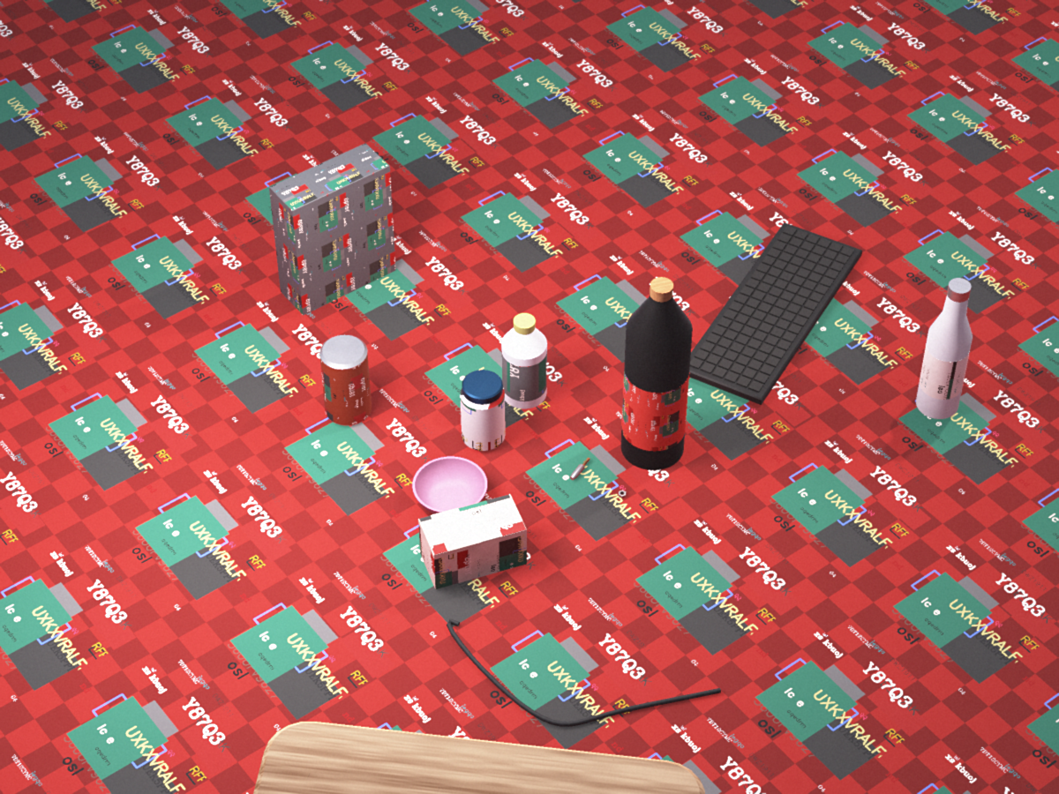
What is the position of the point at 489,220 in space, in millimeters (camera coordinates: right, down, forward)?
(-62, -271, 3453)

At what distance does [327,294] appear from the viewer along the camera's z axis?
3313 mm

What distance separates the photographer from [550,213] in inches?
136.39

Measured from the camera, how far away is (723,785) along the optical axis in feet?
8.997

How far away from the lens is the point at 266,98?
3659mm

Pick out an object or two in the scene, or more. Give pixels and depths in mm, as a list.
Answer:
- box [473, 541]: 2916 mm
- can [345, 379]: 3084 mm

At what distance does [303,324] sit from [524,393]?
0.369 metres

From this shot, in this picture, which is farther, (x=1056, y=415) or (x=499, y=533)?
(x=1056, y=415)

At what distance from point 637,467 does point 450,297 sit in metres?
0.431

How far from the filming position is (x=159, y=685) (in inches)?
112.03

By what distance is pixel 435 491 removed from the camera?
306.6 centimetres

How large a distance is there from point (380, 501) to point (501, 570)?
0.206 metres

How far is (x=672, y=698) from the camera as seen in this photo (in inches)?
111.21

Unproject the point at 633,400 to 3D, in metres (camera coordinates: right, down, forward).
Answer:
(0.139, 0.004, 3.016)

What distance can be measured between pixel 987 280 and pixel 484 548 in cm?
93.9

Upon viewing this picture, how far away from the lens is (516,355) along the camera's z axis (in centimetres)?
310.7

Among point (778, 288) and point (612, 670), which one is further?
point (778, 288)

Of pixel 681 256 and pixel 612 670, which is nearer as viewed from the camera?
pixel 612 670
